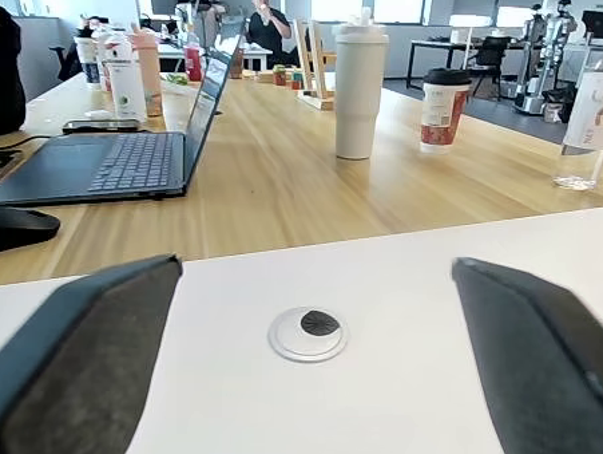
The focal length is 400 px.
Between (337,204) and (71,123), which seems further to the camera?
(71,123)

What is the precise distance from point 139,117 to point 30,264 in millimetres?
528

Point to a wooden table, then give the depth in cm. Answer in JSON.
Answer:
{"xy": [266, 198], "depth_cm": 49.5}

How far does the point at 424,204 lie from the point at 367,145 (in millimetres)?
188

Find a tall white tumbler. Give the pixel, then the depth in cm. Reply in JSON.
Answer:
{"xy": [360, 91], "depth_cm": 60.3}

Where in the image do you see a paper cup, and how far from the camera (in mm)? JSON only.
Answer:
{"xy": [444, 110], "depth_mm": 645}

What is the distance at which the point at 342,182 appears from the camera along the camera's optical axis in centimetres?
54.6

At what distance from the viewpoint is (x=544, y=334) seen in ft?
0.21

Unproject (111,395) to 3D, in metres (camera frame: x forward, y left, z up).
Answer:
(0.071, 0.033, -0.029)

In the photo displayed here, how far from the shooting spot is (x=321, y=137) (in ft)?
2.43

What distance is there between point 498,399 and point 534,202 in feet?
1.64

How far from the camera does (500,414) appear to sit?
7.8cm

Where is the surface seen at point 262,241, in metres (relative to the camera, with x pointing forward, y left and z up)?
(0.404, 0.039, -0.015)

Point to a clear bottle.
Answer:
(588, 131)

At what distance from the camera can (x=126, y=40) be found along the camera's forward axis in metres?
0.77

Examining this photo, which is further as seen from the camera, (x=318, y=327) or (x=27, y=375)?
(x=318, y=327)

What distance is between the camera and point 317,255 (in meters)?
0.37

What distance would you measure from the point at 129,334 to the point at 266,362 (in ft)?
0.67

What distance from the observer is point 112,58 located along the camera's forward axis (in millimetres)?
768

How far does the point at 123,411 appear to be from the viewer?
0.07 metres

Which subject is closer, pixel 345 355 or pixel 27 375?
pixel 27 375
